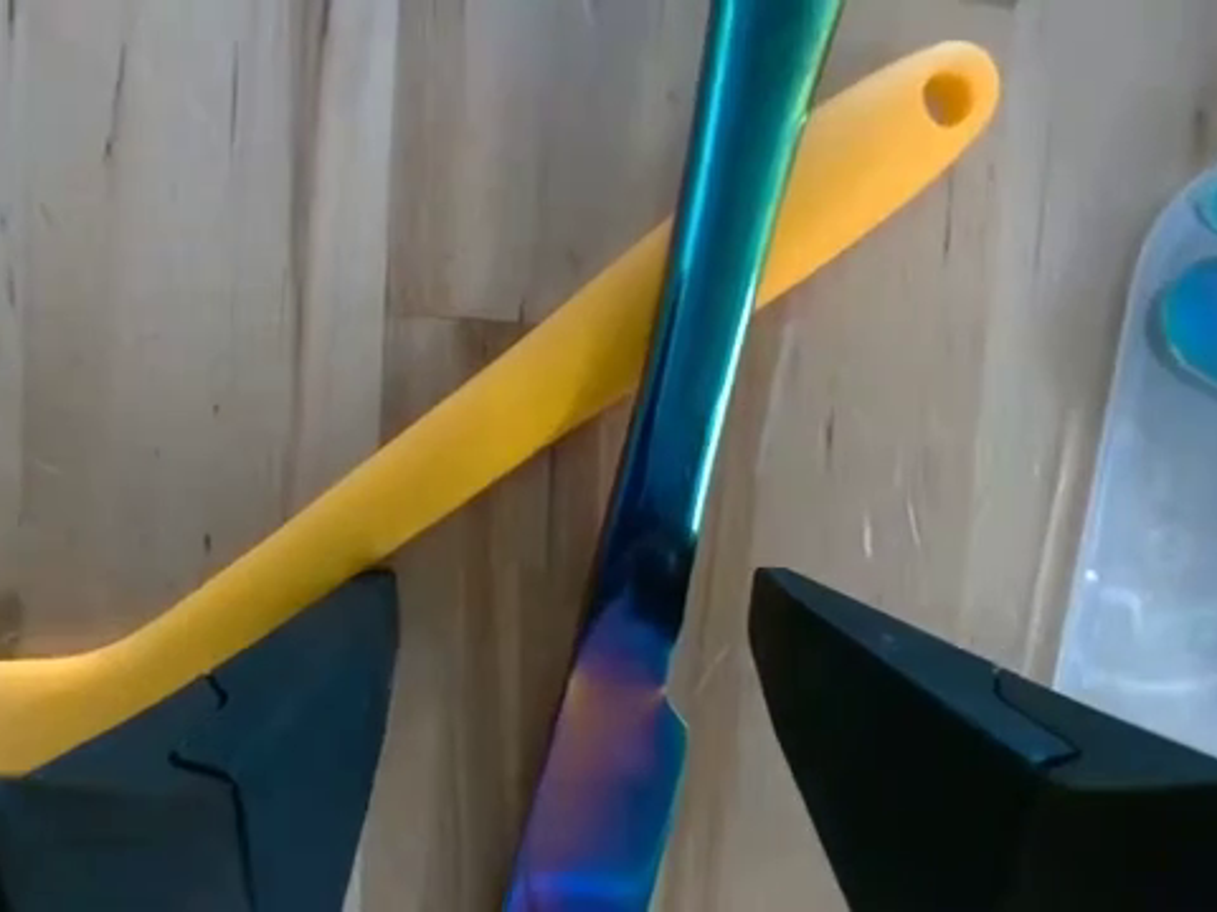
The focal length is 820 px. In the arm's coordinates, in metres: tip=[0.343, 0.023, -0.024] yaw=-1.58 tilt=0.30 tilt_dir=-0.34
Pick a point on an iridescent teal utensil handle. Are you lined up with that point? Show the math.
Iridescent teal utensil handle: at (680, 434)
Spot straight below the gripper: (586, 595)
Offset right in the image ~ 0.007 m
Offset up in the image ~ 0.022 m
Image right, in the arm's axes = (cos(yaw), sin(yaw)) = (cos(-1.58), sin(-1.58)) = (-0.009, -1.000)
Image up, in the arm's axes = (-sin(yaw), cos(yaw)) = (1.000, -0.009)
Move = offset right * image right + offset up * image up = 0.007 * (-0.009, -1.000) + 0.022 * (1.000, -0.009) = (0.022, -0.007) m
Goal = tip + move = (0.343, 0.023) + (0.022, -0.007) = (0.365, 0.016) m
Length of the move = sqrt(0.022**2 + (-0.007)**2) = 0.023 m
Lined up (within 0.02 m)? 0.023 >= 0.02, so no
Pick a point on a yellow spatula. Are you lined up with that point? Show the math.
Yellow spatula: at (439, 482)
Spot straight below the gripper: (586, 595)
Offset right in the image ~ -0.020 m
Offset up in the image ~ 0.017 m
Image right, in the arm's axes = (cos(yaw), sin(yaw)) = (cos(-1.58), sin(-1.58)) = (-0.009, -1.000)
Image up, in the arm's axes = (-sin(yaw), cos(yaw)) = (1.000, -0.009)
Move = offset right * image right + offset up * image up = -0.020 * (-0.009, -1.000) + 0.017 * (1.000, -0.009) = (0.017, 0.020) m
Goal = tip + move = (0.343, 0.023) + (0.017, 0.020) = (0.360, 0.043) m
Length of the move = sqrt(0.017**2 + 0.020**2) = 0.026 m
Lined up (within 0.02 m)? 0.026 >= 0.02, so no
